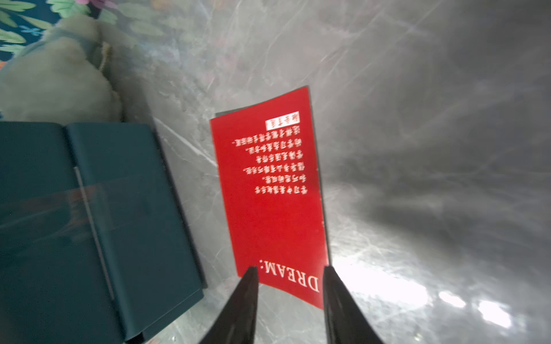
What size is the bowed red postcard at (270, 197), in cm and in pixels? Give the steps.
Real size ≈ 14.1 cm
Edge pixels: (259, 104), (282, 290)
Apparent size = √((282 − 259)² + (290 − 104)²) = 187 px
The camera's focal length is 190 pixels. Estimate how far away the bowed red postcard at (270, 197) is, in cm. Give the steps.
Distance from the camera = focal length × real size / apparent size = 190 × 14.1 / 187 = 14.3 cm
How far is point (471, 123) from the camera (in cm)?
8.1
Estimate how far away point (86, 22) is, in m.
0.31
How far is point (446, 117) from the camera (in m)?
0.09
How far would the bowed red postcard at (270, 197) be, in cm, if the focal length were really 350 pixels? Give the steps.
Distance from the camera = focal length × real size / apparent size = 350 × 14.1 / 187 = 26.4 cm
